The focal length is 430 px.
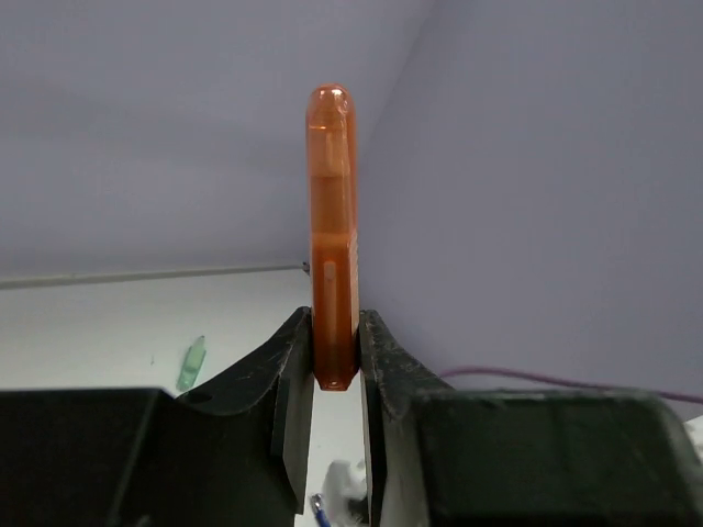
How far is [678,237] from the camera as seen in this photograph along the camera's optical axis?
2.062 ft

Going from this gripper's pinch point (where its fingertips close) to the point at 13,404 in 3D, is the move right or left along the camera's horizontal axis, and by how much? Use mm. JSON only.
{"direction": "left", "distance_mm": 21}

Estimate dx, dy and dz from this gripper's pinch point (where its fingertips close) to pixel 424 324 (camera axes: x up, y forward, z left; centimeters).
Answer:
(-9.9, 75.8, -15.3)

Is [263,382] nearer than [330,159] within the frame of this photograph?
Yes

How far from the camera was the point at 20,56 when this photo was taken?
0.502 m

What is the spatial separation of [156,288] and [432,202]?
0.549 m

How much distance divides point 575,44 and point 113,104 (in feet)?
2.365

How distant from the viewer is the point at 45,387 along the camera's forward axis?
0.503 metres

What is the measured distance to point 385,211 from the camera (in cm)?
95.7

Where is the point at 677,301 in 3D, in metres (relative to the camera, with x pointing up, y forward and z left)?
(-0.047, 0.634, -0.481)

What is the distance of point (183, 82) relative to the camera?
64.0 cm

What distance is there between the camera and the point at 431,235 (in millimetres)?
889

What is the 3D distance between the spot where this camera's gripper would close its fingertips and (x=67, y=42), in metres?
0.590

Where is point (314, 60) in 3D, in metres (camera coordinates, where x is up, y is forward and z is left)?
(0.375, 0.767, 0.072)

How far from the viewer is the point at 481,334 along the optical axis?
2.724 ft

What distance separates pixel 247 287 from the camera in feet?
2.850

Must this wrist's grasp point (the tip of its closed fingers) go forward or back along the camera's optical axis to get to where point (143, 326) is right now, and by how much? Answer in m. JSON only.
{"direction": "forward", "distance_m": 0.503}

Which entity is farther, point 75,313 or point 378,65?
point 378,65

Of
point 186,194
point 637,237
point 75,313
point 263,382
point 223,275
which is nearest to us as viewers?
point 263,382

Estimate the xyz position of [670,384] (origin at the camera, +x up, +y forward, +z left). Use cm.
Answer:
(-17.6, 64.8, -48.2)

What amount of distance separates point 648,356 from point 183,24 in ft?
2.784

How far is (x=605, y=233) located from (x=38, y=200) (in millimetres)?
859

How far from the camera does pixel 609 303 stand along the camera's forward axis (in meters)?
0.692

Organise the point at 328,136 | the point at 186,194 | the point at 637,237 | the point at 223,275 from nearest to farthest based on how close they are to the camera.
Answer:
the point at 328,136 < the point at 637,237 < the point at 186,194 < the point at 223,275

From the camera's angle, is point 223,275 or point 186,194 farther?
point 223,275

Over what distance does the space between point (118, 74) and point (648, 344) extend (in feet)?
2.858

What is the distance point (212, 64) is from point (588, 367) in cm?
77.7
